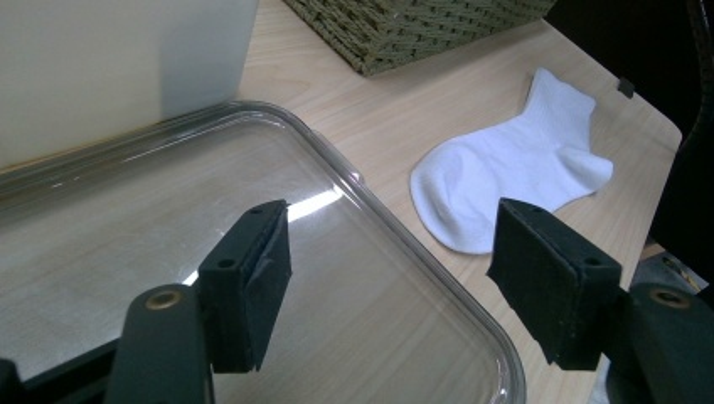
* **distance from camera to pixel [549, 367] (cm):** 18.2
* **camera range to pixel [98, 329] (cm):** 12.4
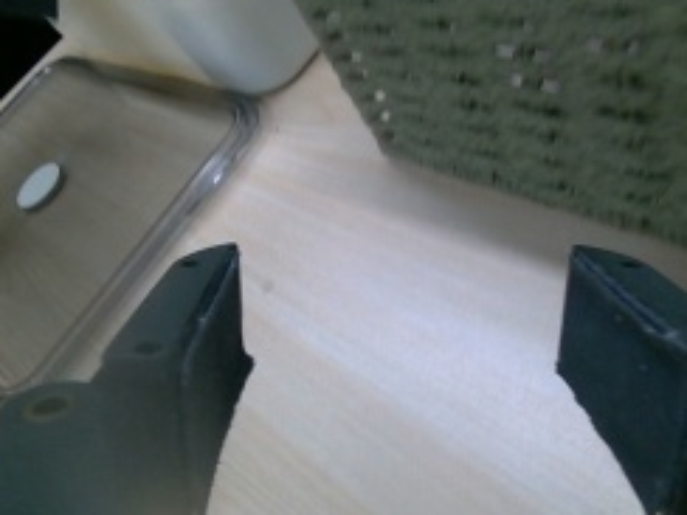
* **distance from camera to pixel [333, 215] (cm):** 26.7
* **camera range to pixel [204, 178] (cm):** 31.8
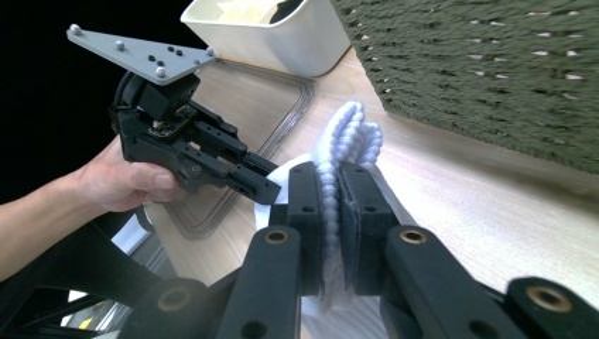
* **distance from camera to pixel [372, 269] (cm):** 7.6
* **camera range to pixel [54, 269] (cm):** 40.7
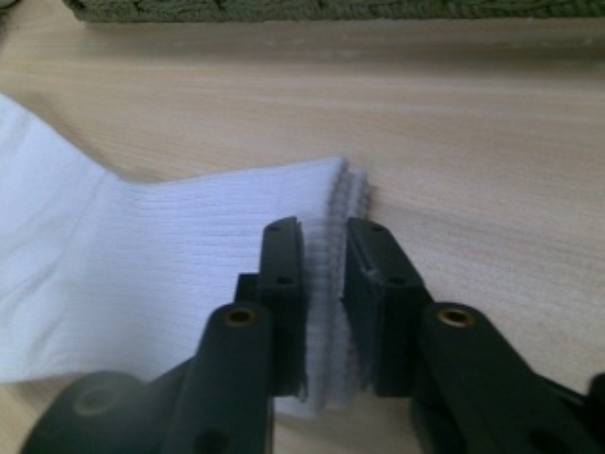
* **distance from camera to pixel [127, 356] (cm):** 12.6
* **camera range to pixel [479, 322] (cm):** 6.7
